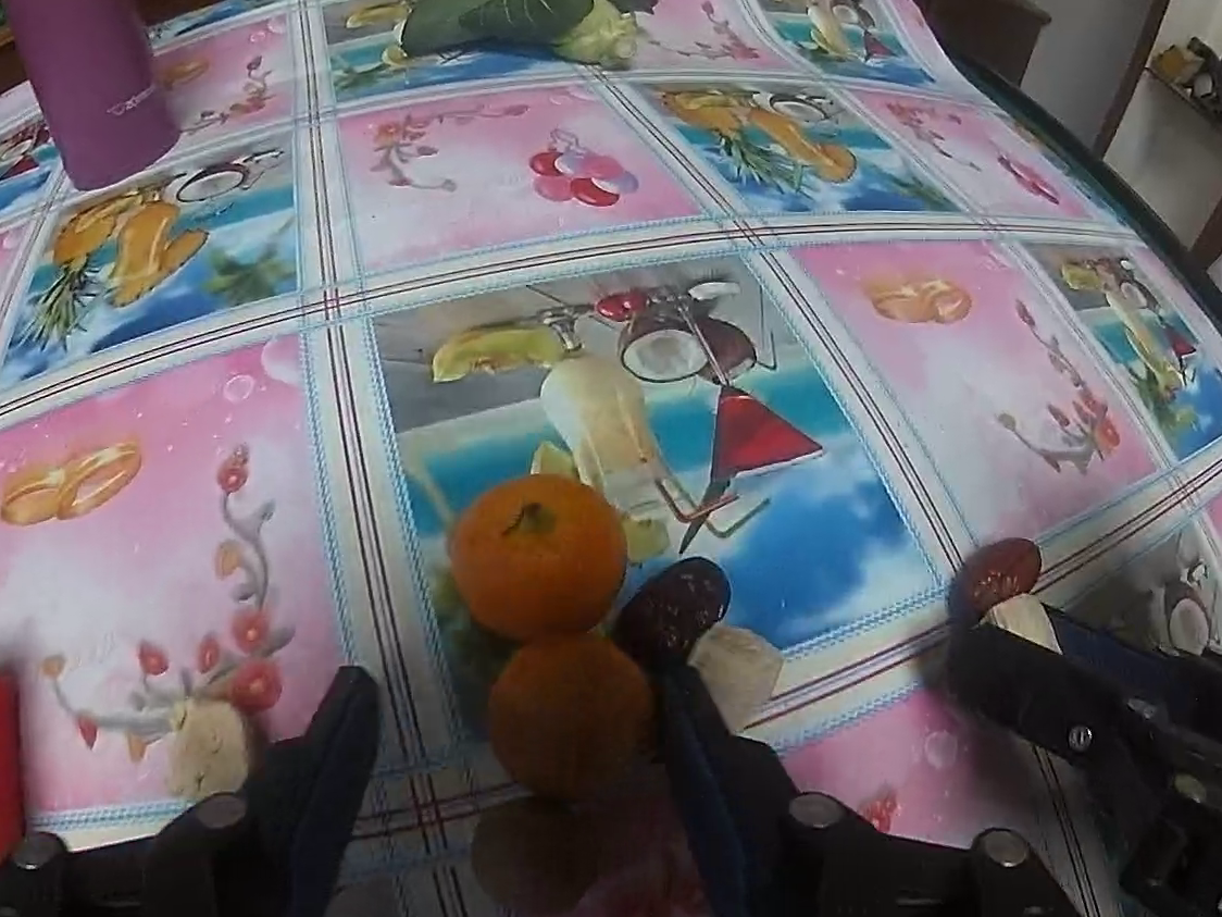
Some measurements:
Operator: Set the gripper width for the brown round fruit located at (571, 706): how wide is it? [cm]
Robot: 3.0cm.
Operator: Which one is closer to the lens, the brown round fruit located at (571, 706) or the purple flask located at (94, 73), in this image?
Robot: The brown round fruit.
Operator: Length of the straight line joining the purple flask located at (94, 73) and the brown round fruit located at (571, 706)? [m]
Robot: 0.324m.
